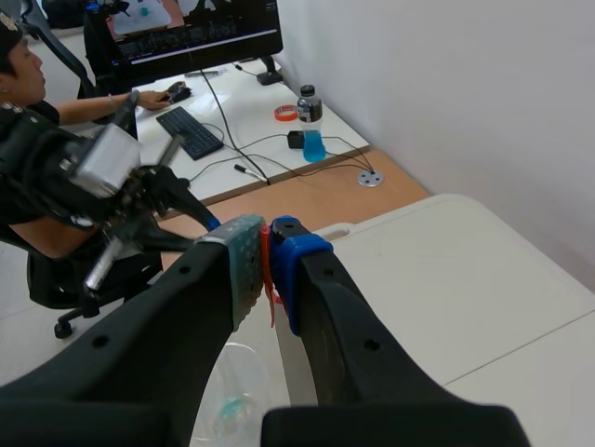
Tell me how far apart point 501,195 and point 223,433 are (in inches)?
25.67

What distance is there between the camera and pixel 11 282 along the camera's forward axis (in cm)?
187.0

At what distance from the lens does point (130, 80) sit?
1250mm

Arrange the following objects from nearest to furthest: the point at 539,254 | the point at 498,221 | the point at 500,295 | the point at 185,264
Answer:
1. the point at 185,264
2. the point at 500,295
3. the point at 539,254
4. the point at 498,221

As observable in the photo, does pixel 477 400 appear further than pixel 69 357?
Yes

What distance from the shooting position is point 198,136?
49.85 inches

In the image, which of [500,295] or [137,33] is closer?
[500,295]

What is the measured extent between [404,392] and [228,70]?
1873 millimetres

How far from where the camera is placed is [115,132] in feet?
0.846

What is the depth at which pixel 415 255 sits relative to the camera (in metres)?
0.534

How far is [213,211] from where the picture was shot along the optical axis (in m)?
0.996

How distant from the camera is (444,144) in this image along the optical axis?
2.739 ft

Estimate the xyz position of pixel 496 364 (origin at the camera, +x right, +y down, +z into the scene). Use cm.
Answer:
(22.0, 16.2, 40.7)

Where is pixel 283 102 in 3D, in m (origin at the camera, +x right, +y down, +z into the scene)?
(-0.077, -0.457, 1.404)

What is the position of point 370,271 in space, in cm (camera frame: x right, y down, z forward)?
(9.7, 7.2, 52.4)

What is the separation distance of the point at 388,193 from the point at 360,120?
12.99 inches

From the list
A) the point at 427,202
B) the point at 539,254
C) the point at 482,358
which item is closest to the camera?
the point at 482,358

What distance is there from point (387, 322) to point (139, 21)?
4.018 feet

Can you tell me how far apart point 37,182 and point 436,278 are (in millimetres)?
469

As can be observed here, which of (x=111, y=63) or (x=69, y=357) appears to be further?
(x=111, y=63)

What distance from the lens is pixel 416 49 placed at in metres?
0.817

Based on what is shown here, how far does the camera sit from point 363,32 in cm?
98.9

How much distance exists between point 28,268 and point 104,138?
4.490ft
